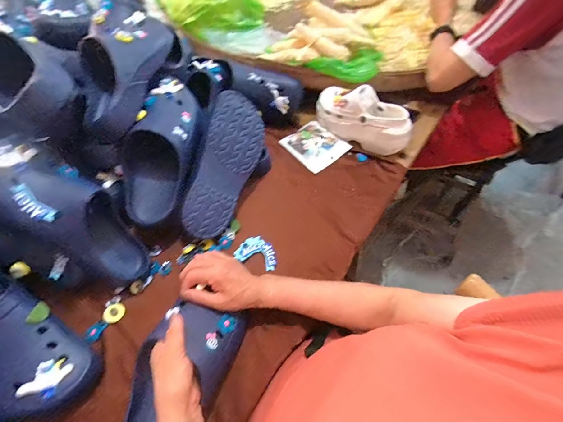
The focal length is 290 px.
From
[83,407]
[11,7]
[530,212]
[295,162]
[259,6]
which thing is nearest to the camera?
[83,407]

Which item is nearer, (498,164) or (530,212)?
(498,164)

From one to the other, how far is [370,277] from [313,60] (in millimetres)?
763

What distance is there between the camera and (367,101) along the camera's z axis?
2.181 ft

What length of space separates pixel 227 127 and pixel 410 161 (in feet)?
1.362

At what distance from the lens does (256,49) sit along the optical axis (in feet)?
3.169

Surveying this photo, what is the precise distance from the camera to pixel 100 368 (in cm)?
43.0

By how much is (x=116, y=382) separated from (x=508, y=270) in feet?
4.584

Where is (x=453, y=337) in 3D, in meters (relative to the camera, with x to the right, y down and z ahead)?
(0.153, 0.113, 0.254)

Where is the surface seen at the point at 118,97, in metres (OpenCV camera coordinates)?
(-0.280, -0.195, 0.499)

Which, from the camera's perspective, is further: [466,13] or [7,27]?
[466,13]

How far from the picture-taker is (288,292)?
430mm

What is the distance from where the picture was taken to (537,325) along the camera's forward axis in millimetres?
216

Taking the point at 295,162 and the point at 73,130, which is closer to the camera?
the point at 73,130

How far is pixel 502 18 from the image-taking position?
52.6 cm

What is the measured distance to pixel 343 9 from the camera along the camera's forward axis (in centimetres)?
109.5

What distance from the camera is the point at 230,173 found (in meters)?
0.574

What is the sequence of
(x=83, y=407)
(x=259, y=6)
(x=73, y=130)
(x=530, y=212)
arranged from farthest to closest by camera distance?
(x=530, y=212)
(x=259, y=6)
(x=73, y=130)
(x=83, y=407)

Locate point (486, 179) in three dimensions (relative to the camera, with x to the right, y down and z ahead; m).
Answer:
(0.687, -0.104, 0.967)

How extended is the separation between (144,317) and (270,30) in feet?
3.574

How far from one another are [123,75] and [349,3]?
93.3cm

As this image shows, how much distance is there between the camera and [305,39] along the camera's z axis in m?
0.774

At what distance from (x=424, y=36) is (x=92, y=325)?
45.26 inches
